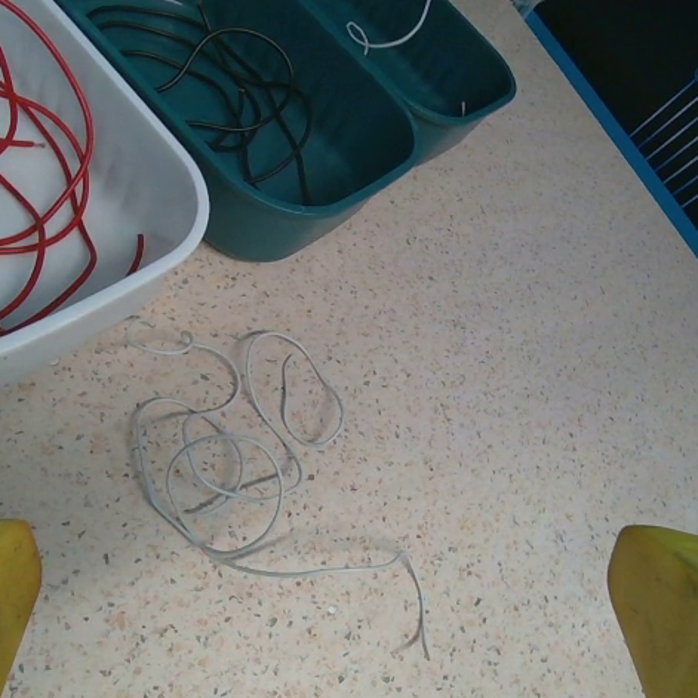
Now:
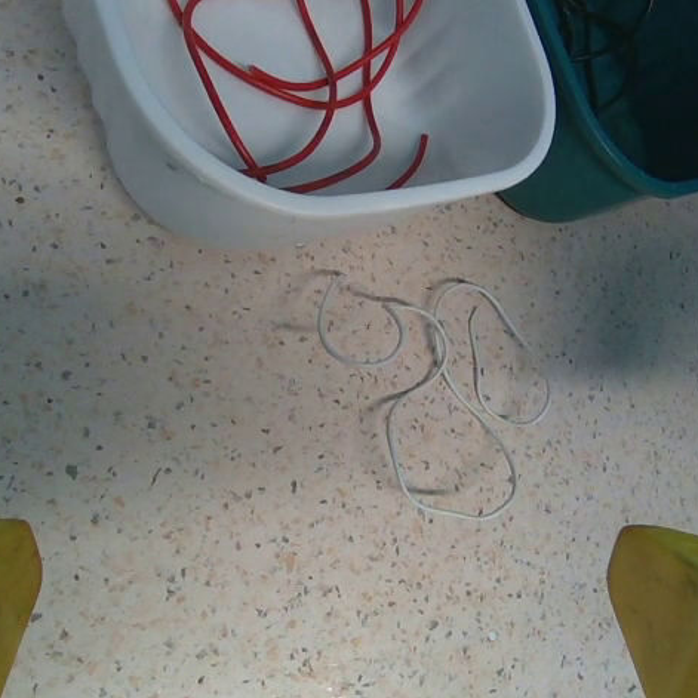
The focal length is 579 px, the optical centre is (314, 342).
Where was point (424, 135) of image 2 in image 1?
[140, 234]
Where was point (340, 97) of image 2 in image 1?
[50, 235]
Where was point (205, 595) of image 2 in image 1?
[47, 678]
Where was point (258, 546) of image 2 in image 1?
[86, 619]
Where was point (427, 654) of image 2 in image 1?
[274, 647]
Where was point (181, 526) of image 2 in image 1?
hidden
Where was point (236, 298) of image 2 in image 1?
[6, 428]
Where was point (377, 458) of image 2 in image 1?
[178, 507]
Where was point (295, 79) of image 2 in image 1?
[6, 234]
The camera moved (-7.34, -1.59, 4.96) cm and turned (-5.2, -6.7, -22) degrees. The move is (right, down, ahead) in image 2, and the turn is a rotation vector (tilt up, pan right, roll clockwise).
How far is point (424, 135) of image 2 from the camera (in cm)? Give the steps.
Same point in image 1: (140, 234)
Lens distortion: small
With the camera's turn undone = (140, 234) rotated by (5.2, 6.7, 22) degrees = (269, 138)
Disparity in x = 269 - 424 = -155 px
Pixels from centre = 269 - 314 = -45 px
Depth = (focal length * move right - pixels from centre * move ahead) / disparity = (579 * (-7.34) - (-45) * 4.96) / (-155) = (-4249.86 - (-223.2)) / (-155) = -4026.66 / (-155) = 26.0 cm
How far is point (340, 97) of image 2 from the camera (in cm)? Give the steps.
Same point in image 1: (50, 235)
Lens distortion: small
With the camera's turn undone = (50, 235) rotated by (5.2, 6.7, 22) degrees = (188, 108)
Disparity in x = 188 - 340 = -152 px
Pixels from centre = 188 - 314 = -126 px
Depth = (focal length * move right - pixels from centre * move ahead) / disparity = (579 * (-7.34) - (-126) * 4.96) / (-152) = (-4249.86 - (-624.96)) / (-152) = -3624.9 / (-152) = 23.8 cm
